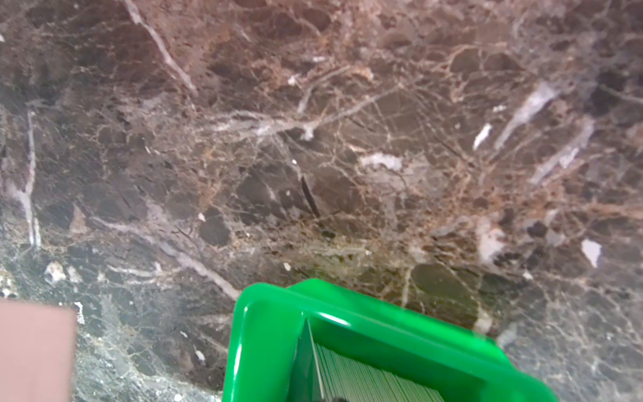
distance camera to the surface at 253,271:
0.157 metres.
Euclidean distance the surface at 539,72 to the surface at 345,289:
0.098 metres.
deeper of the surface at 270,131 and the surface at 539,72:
The surface at 270,131.
